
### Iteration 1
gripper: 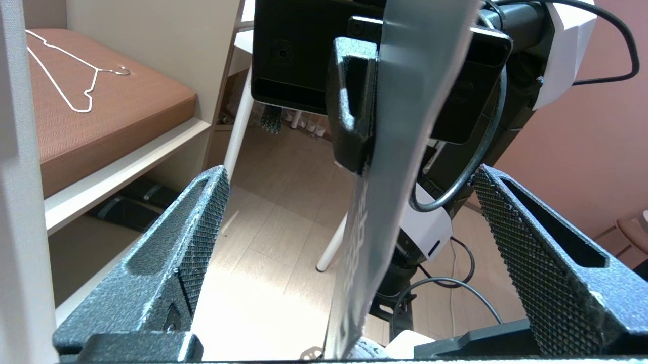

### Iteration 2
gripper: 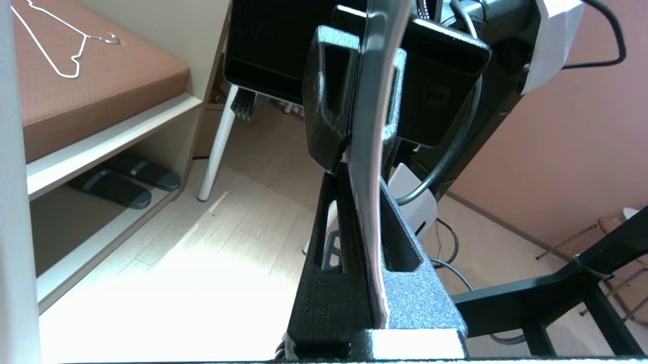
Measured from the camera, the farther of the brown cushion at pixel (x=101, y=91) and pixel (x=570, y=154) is pixel (x=570, y=154).
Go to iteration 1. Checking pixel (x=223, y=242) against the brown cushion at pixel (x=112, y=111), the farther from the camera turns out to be pixel (x=223, y=242).
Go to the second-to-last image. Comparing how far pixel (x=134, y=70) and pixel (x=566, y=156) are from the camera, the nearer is pixel (x=134, y=70).
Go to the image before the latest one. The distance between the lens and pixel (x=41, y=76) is 74 cm.
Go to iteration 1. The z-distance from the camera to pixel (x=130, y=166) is 77 cm.
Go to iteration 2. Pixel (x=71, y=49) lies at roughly 75 cm from the camera.
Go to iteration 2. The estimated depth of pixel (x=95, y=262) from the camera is 93 cm.
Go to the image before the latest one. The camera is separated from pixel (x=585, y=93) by 172 cm.
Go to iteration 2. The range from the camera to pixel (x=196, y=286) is 104 cm.
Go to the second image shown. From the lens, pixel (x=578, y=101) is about 176 cm away.
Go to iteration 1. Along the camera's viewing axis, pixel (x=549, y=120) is 183 cm out.
